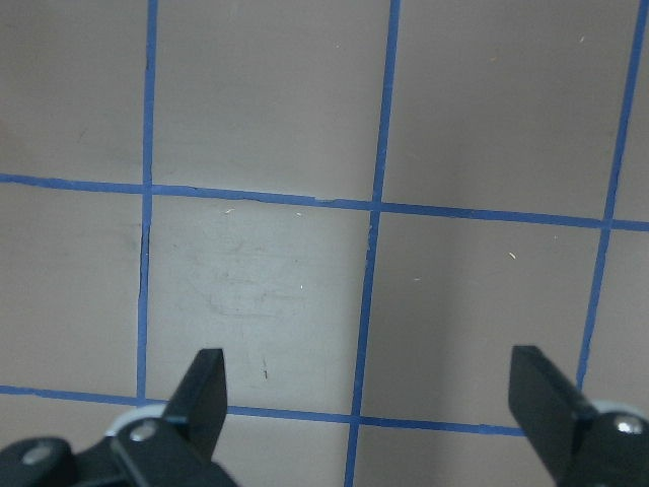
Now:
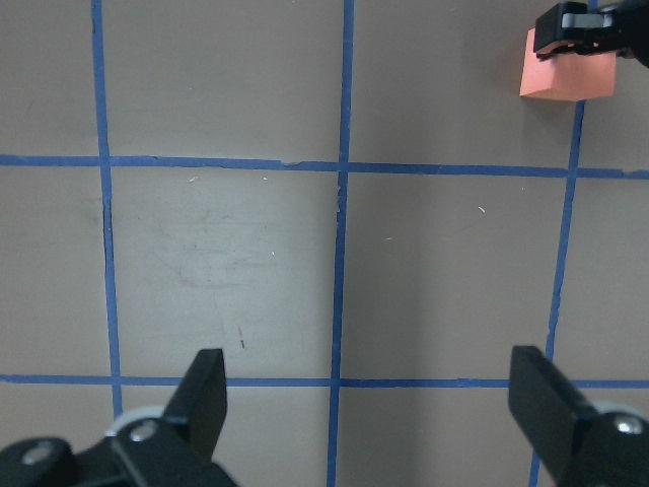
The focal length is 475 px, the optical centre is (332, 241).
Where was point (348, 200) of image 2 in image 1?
[379, 239]
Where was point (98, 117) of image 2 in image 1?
[144, 147]
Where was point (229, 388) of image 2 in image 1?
[250, 417]
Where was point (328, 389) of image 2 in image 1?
[347, 425]
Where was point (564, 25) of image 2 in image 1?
moved
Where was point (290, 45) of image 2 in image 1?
[331, 87]
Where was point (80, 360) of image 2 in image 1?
[108, 379]
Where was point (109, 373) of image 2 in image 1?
[134, 395]
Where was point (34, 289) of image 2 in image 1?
[71, 308]
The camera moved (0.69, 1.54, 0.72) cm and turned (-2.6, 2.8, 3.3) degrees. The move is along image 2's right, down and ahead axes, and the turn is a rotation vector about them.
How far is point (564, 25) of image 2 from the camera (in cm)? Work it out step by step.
Same point in image 1: it moved, so can't triangulate
Estimated depth ≈ 36.4 cm
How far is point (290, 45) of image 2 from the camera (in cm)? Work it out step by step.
Same point in image 1: (331, 87)
Lens distortion: small
Corrected for the turn = (331, 87) rotated by (2.6, -2.8, -3.3) degrees = (298, 64)
Disparity in y = 64 − 45 = 19 px
Pixels from centre = 64 − 241 = -177 px
Depth = (focal length × move down − pixels from centre × move ahead) / disparity = (475 × 1.54 − (-177) × 0.72) / 19 = (731.5 − (-127.44)) / 19 = 858.94 / 19 = 45.2 cm
